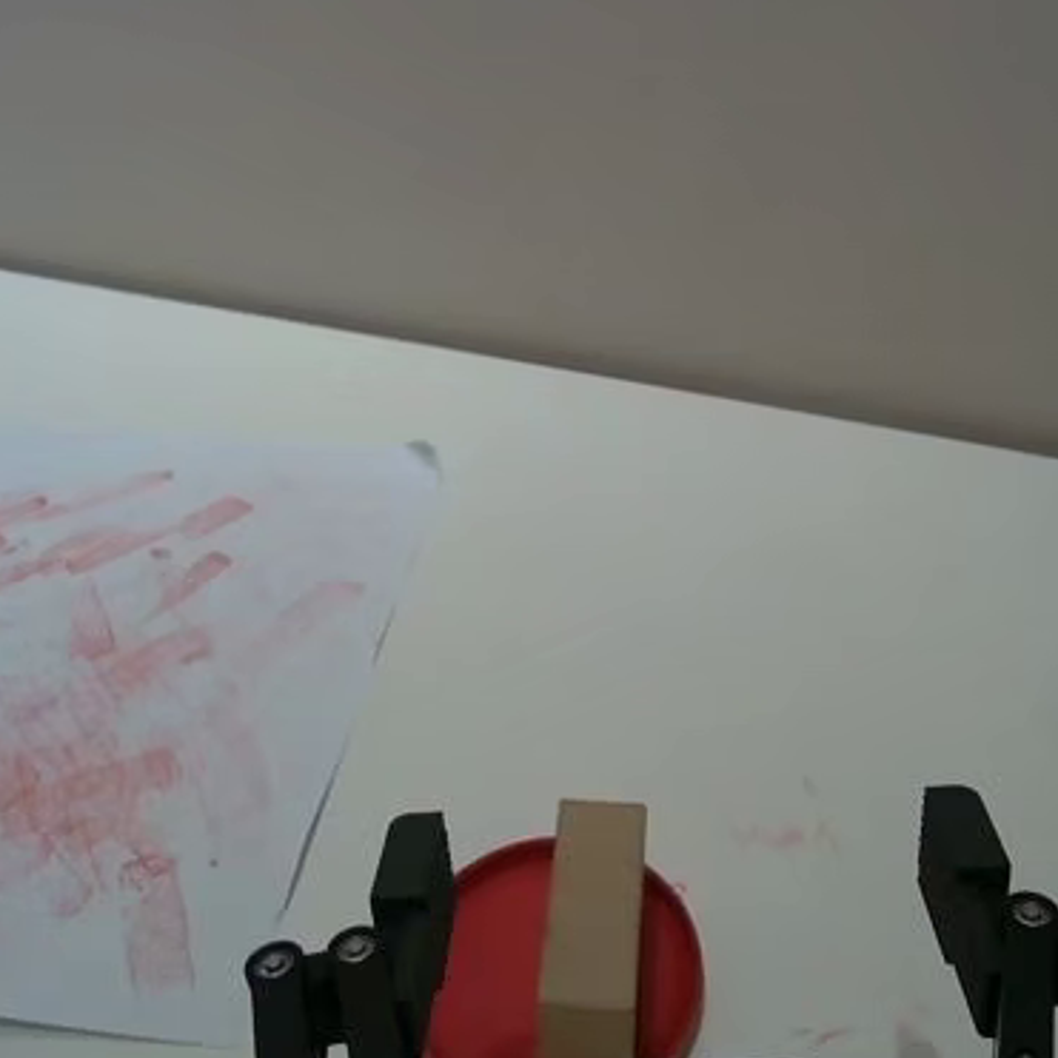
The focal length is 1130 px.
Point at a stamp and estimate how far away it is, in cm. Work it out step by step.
Location: (597, 939)
Opposite edges: (547, 937), (641, 942)
Size in pixels = √((641 - 547)² + (942 - 937)²) = 94 px
True size ≈ 1.9 cm
Depth = focal length × true size / size in pixels = 1130 × 1.9 / 94 = 22.8 cm
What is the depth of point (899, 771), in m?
0.306
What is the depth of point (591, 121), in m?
0.379
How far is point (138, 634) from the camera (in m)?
0.317
